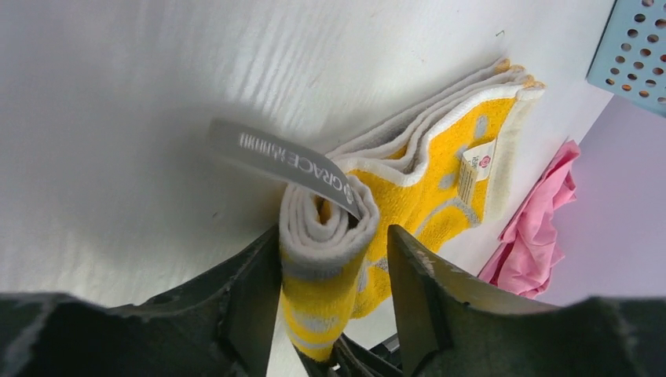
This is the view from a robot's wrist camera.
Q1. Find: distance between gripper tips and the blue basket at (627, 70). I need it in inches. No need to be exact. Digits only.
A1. 14

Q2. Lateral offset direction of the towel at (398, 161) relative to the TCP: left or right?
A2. right

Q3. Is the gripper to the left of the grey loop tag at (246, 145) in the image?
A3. Nope.

